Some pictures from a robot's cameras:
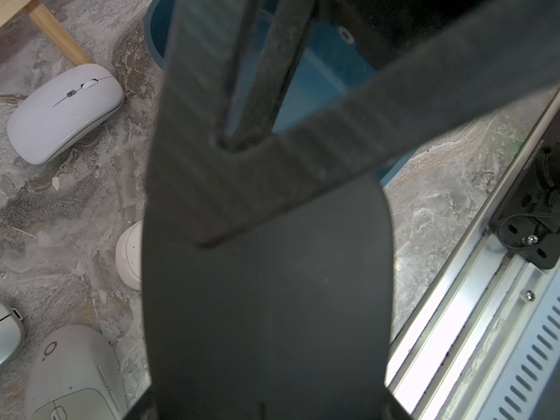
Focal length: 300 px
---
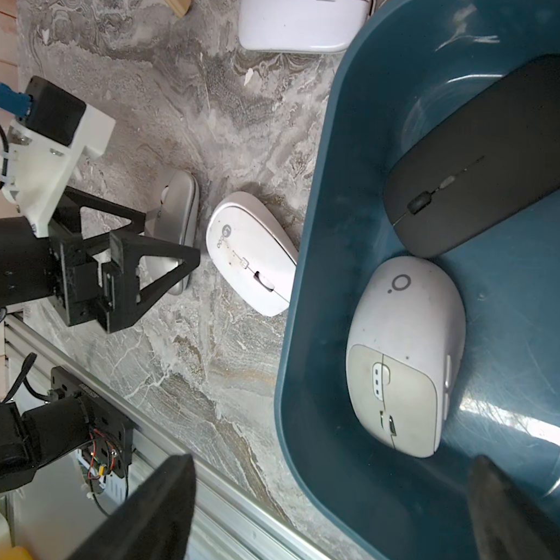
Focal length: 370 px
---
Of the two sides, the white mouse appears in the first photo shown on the left.
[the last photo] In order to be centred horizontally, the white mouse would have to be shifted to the left.
